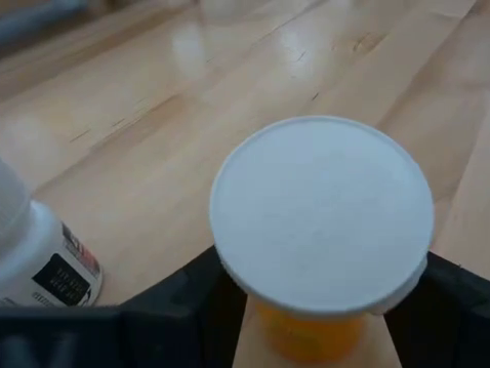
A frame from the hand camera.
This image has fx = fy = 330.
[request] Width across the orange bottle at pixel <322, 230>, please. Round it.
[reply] Roughly 0.04 m.
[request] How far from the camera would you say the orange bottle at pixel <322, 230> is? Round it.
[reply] Roughly 0.06 m.
